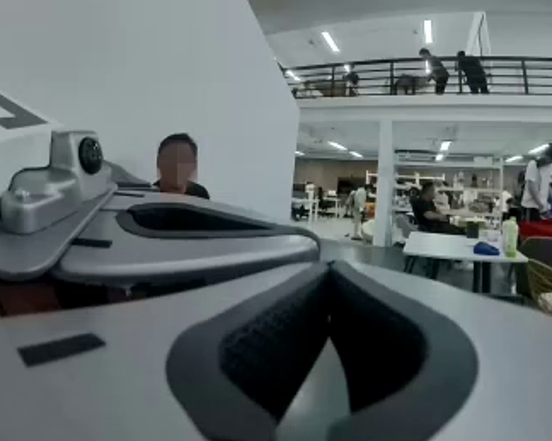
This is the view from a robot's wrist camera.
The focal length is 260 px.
The depth of point (414, 99) is 3.59 meters.
The depth of point (341, 11) is 4.13 meters.
The depth of point (484, 249) is 1.18 meters.
The depth of point (343, 12) is 4.13 meters.
